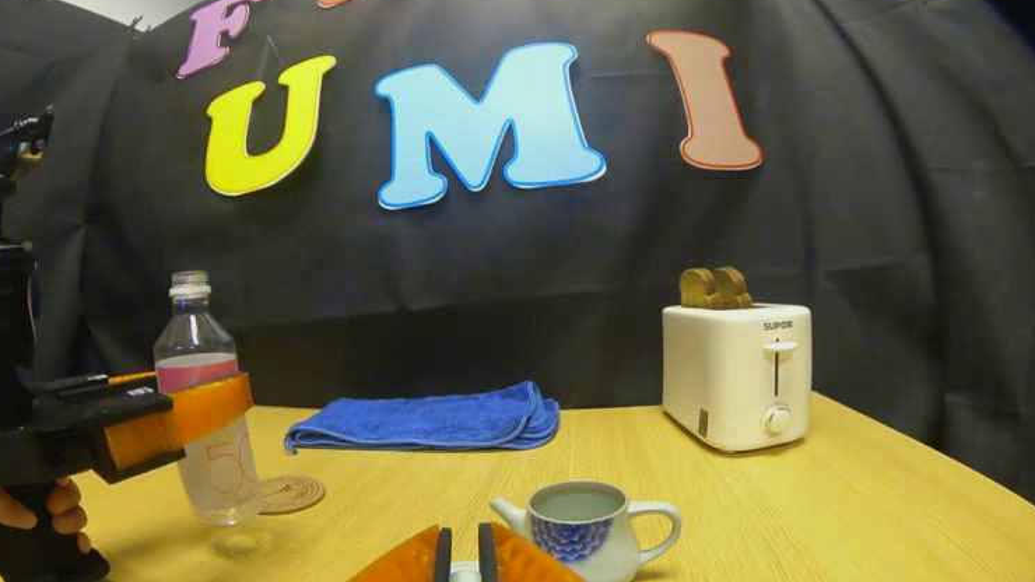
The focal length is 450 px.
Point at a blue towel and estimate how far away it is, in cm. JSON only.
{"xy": [504, 419], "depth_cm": 52.9}
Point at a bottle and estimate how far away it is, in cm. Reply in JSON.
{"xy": [193, 351], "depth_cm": 23.6}
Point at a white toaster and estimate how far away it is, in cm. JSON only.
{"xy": [733, 349], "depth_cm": 37.5}
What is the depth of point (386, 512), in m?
0.353
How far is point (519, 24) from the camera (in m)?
0.590
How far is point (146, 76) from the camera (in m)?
0.682
